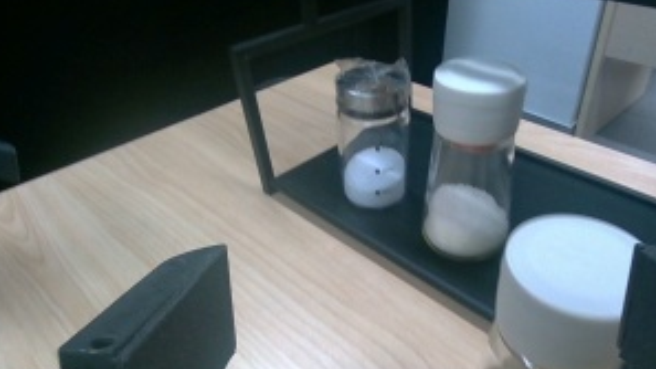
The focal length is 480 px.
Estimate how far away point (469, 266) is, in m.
0.36
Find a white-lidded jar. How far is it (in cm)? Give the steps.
Pixel: (471, 157)
Opposite edges: (466, 259), (480, 63)
Span in the image = sqrt((480 - 466)^2 + (259 - 63)^2) = 196 px
Real span ≈ 13.7 cm
Depth = focal length * real span / span in the image = 480 * 13.7 / 196 = 33.6 cm
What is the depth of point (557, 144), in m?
0.52
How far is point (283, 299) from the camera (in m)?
0.36
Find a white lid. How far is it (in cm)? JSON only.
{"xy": [551, 359], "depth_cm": 18.1}
